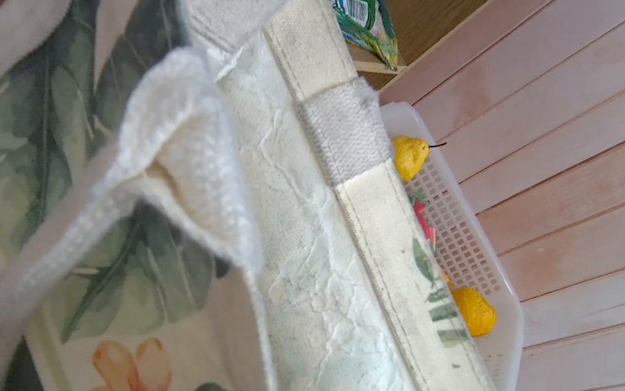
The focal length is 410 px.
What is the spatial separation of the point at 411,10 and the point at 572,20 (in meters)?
0.253

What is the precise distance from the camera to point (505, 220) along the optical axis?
2.090 feet

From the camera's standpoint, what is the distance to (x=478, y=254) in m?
0.630

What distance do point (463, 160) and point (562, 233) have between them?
0.163m

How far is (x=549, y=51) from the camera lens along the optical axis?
592mm

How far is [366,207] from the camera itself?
0.499ft

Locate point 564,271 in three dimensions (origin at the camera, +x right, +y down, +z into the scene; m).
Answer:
(0.350, 0.104, 0.603)

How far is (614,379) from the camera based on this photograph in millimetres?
579

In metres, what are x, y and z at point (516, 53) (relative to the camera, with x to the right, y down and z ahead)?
(0.268, -0.169, 0.612)

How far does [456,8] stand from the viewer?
43.3 cm

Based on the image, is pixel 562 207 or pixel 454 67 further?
pixel 454 67

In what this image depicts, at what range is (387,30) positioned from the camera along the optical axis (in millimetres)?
399

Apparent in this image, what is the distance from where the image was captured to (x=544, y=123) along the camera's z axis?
0.601m

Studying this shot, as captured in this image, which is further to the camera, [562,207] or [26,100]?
[562,207]

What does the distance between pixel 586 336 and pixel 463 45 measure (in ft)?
1.381

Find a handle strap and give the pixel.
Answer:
(85, 212)

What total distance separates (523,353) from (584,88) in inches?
14.04
